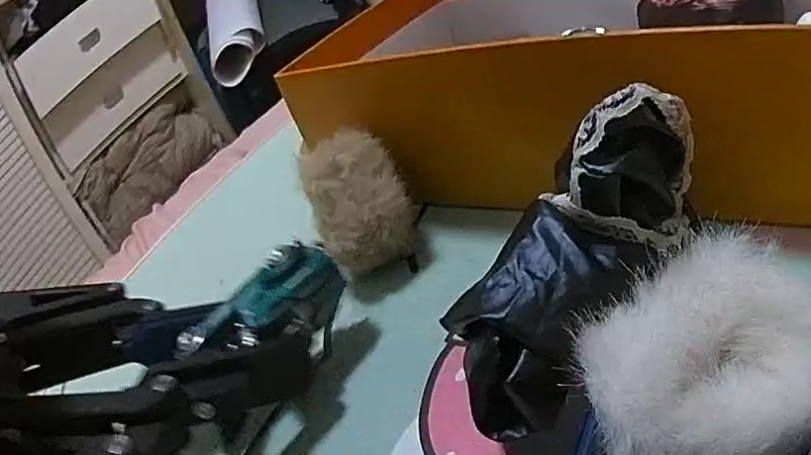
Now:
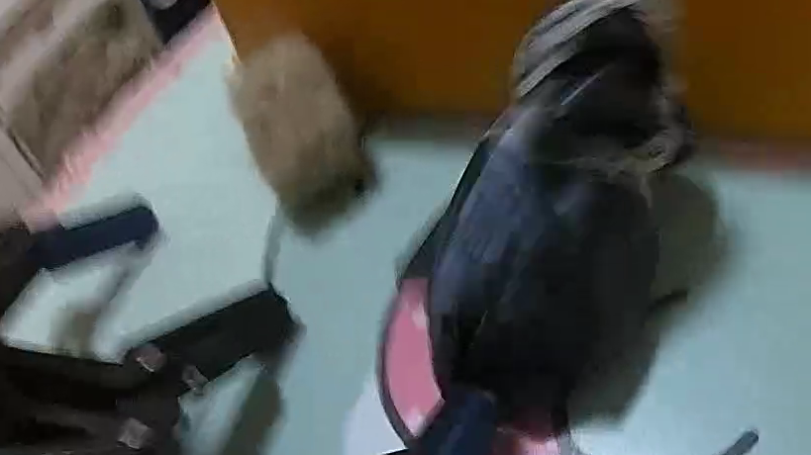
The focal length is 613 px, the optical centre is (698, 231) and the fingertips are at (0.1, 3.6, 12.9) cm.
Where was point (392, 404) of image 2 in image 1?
[431, 448]
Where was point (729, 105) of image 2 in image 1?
[740, 189]
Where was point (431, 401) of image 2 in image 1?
[469, 444]
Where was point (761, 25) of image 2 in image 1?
[761, 114]
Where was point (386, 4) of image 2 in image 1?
[439, 99]
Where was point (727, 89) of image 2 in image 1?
[739, 175]
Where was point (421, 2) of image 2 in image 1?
[469, 98]
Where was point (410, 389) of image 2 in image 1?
[449, 435]
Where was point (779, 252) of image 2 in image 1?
[779, 319]
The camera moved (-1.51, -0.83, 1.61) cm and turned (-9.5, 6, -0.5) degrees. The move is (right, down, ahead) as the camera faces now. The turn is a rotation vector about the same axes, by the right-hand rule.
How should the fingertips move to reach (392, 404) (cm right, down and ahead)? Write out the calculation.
Match in image 1: (431, 448)
Lens distortion: too large to triangulate
Estimated depth ≈ 12.6 cm
Right of the camera ≈ -7.1 cm
Down from the camera ≈ 4.0 cm
Offset = (right, down, depth) − fingertips = (-7.1, 4.0, 12.6) − (0.1, 3.6, 12.9) = (-7.2, 0.4, -0.3) cm
Between the fingers? no
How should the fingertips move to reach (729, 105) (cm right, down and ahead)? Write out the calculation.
Match in image 1: (740, 189)
Lens distortion: small
Without the rotation = (740, 189) rotated by (9.5, -6, 0.5) degrees = (677, 85)
Shift in x = 677 − 729 = -52 px
Pixels from centre = 677 − 698 = -21 px
Depth = (focal length × move right − pixels from centre × move ahead) / shift = (613 × (-1.51) − (-21) × 1.61) / (-52) = (-925.63 − (-33.81)) / (-52) = -891.82 / (-52) = 17.2 cm
Right of the camera = (x − centre x) × depth / focal length = (729 − 698) × 17.2 / 613 = 0.9 cm
Down from the camera = (y − centre y) × depth / focal length = (105 − 231) × 17.2 / 613 = -3.5 cm
Offset = (right, down, depth) − fingertips = (0.9, -3.5, 17.2) − (0.1, 3.6, 12.9) = (0.8, -7.1, 4.3) cm
Between the fingers? no
